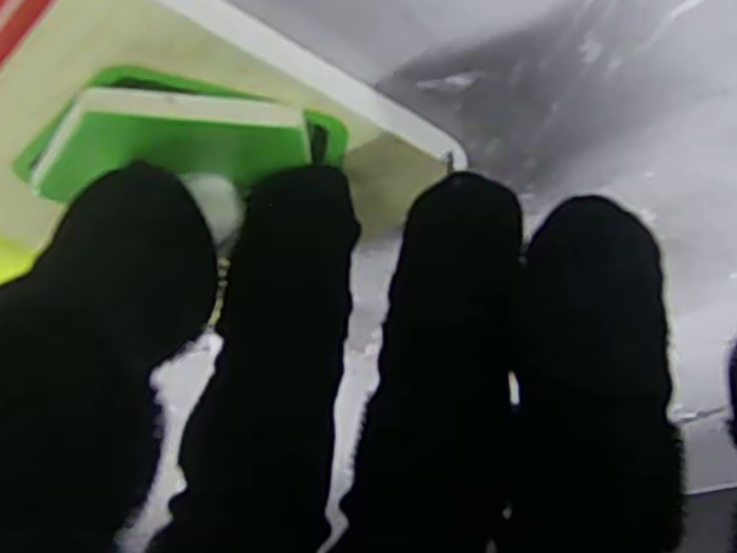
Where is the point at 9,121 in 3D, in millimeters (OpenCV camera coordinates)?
(-51, -22, 105)

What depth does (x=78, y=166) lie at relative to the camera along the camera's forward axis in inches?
4.47

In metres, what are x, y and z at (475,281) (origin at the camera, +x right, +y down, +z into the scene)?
(0.015, 0.001, 0.110)

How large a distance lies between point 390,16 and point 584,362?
5.1cm

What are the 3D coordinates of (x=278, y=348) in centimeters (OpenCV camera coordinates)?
(-1.3, 1.0, 11.2)

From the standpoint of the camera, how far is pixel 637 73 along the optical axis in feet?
0.366

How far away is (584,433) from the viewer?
10.2cm

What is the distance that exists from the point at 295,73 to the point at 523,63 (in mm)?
32

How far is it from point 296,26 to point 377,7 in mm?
11

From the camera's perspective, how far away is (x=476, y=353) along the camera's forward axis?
108 mm

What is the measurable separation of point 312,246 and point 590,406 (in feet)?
0.147

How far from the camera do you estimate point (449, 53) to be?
0.105 m

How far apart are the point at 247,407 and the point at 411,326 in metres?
0.026

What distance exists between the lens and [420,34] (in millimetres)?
102

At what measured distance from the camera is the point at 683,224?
0.152 meters

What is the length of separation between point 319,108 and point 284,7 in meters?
0.016

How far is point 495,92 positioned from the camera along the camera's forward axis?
0.370 ft

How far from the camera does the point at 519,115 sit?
0.118 metres
